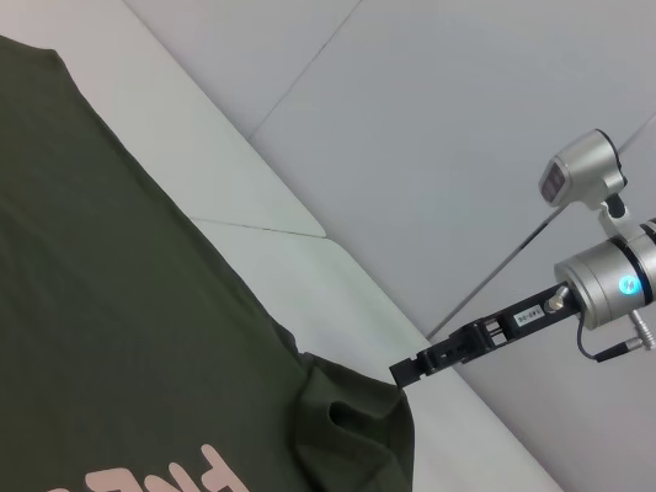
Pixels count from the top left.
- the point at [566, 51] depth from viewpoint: 33.9 inches
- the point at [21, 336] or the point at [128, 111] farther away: the point at [128, 111]
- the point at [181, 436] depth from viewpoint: 17.2 inches
